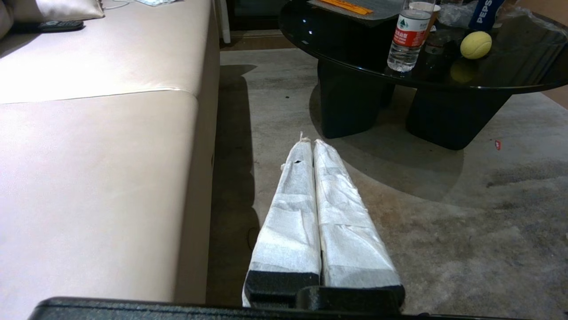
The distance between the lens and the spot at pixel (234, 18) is 192 cm.
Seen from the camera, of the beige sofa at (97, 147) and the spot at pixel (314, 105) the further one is the spot at pixel (314, 105).
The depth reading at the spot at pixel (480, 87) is 62 cm.
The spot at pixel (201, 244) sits 52 cm from the camera.
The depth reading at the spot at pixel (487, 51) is 69 cm.
